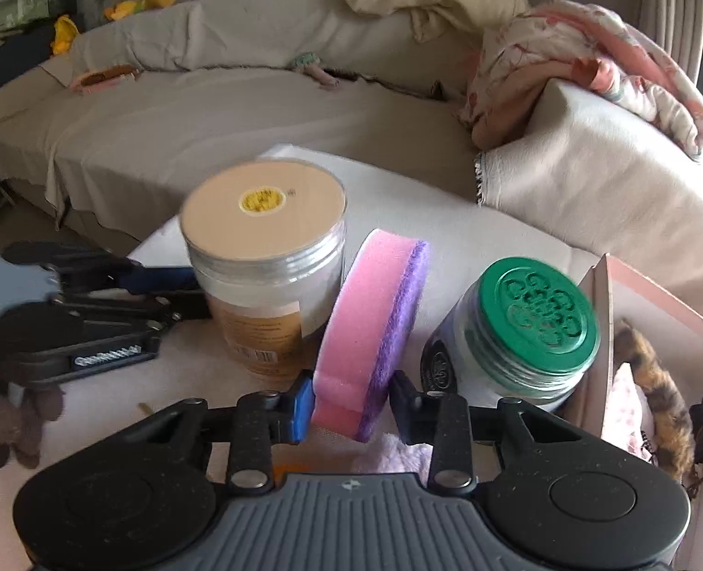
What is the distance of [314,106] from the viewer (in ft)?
2.021

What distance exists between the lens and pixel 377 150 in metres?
0.506

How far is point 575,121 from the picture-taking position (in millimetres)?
220

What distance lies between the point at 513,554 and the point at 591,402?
5.17 inches

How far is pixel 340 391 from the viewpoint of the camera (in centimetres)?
11.8

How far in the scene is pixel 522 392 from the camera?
128 millimetres

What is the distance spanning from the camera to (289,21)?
2.488 ft

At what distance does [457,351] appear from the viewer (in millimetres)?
148

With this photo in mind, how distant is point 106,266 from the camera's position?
173 millimetres

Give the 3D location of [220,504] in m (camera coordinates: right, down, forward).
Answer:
(-0.023, 0.038, 0.048)

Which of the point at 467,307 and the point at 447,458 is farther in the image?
the point at 467,307

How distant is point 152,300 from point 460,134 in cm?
60.1

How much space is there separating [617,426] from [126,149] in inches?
32.13

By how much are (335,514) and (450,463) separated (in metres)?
0.026

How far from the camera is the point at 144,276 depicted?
19.0 centimetres

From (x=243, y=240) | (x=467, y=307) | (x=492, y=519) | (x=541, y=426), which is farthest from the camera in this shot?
(x=467, y=307)

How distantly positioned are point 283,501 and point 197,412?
42 mm

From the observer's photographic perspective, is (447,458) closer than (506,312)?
Yes

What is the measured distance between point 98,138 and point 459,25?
88.0 cm

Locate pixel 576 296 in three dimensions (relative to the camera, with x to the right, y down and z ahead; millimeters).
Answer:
(108, 4, 141)

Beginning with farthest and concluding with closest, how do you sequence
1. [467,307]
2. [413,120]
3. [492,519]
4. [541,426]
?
[413,120] → [467,307] → [541,426] → [492,519]

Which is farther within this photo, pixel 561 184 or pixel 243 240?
pixel 561 184

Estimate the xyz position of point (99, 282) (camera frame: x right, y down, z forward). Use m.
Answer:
(-0.157, -0.003, 0.173)
